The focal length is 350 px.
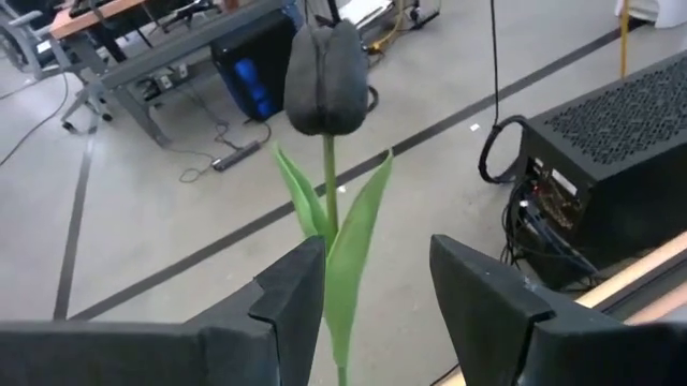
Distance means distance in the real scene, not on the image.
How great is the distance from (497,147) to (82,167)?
8.975ft

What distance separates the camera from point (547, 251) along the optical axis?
3.306ft

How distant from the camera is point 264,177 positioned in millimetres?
1886

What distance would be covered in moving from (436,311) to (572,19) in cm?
206.3

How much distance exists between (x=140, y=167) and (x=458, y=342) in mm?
2593

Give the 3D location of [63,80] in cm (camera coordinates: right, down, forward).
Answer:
(-298.3, -122.4, 362.8)

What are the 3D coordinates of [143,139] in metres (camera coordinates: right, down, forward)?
(-1.462, -0.409, 2.486)

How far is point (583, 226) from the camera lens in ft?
2.750

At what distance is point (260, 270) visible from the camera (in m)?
1.493

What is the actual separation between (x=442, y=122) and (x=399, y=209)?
604 millimetres

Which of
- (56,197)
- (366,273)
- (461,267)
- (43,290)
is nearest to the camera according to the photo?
(461,267)

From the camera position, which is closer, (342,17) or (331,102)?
(331,102)

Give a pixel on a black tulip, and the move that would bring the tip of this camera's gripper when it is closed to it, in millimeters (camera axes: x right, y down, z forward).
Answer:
(325,74), offset (-18, -65, 20)

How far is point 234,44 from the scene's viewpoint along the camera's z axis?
1.896 meters

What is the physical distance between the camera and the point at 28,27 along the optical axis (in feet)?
8.267

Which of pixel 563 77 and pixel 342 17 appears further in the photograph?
pixel 342 17

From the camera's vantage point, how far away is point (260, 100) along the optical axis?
2140 mm

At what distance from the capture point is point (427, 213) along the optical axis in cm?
147.2
